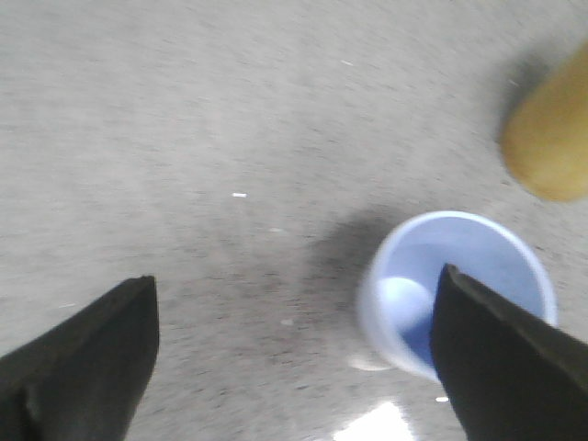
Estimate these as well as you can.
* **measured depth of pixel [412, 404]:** 0.283 m
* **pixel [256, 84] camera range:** 0.348 m
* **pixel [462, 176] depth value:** 0.334 m
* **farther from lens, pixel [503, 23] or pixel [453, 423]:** pixel [503, 23]
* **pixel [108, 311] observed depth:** 0.087 m
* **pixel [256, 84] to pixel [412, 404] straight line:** 0.248 m
